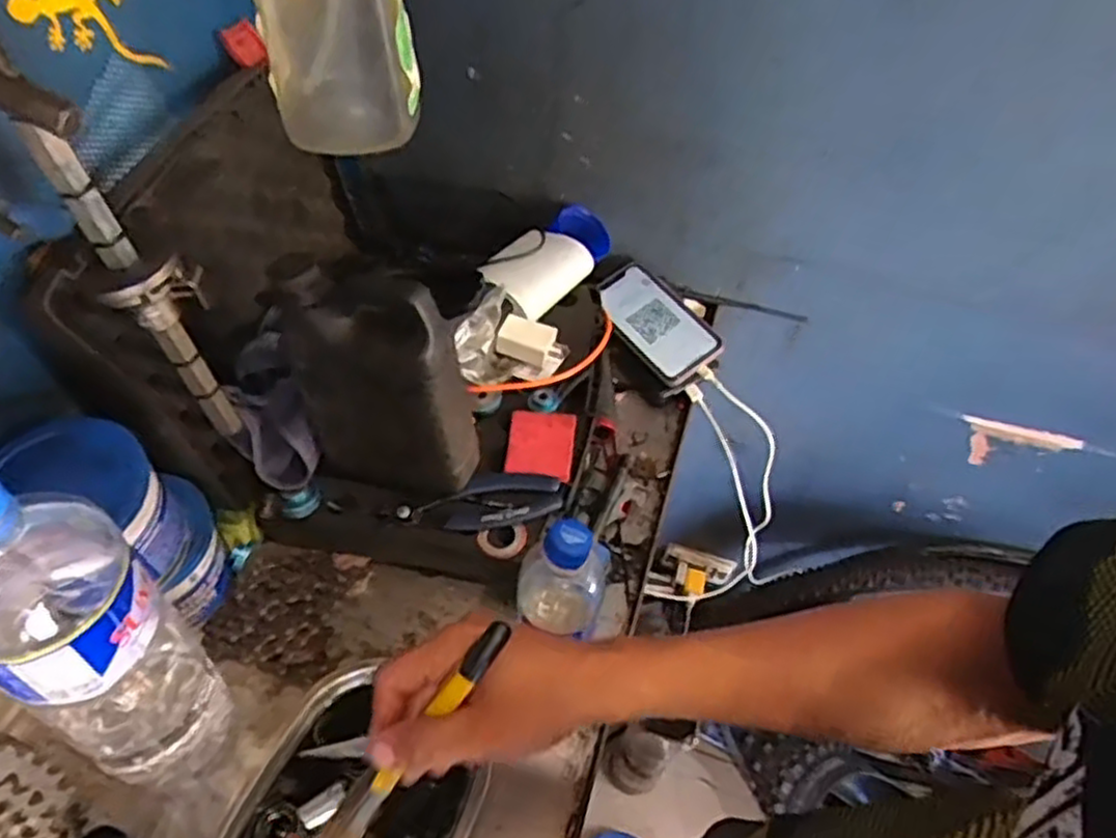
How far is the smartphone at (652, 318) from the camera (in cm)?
83.2
